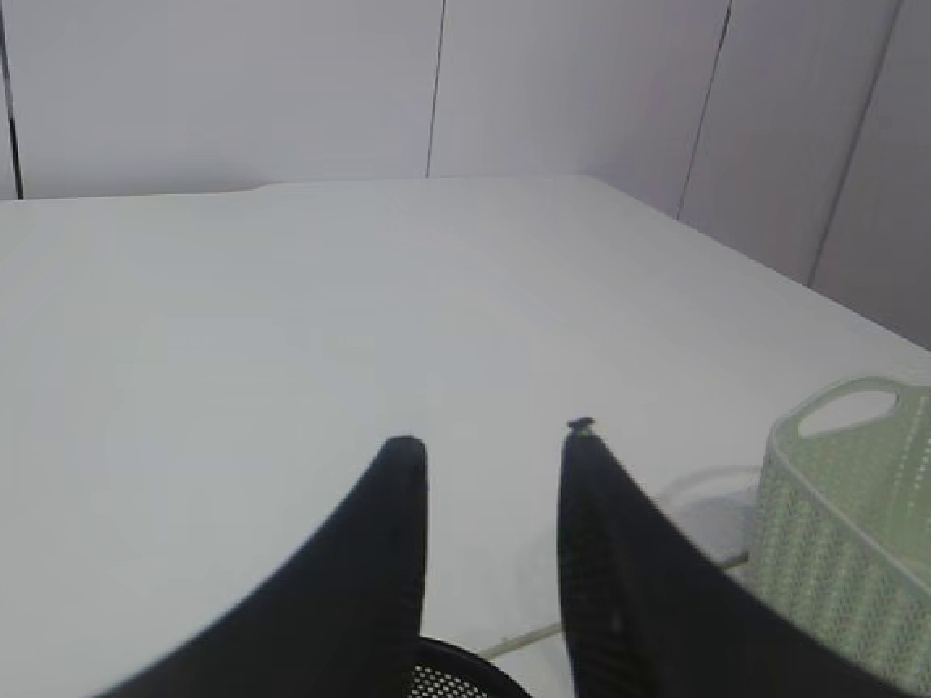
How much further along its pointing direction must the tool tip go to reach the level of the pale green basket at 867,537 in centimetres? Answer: 12.6 cm.
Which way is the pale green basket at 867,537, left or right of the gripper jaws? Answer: Right.
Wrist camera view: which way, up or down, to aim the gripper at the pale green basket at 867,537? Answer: Down.
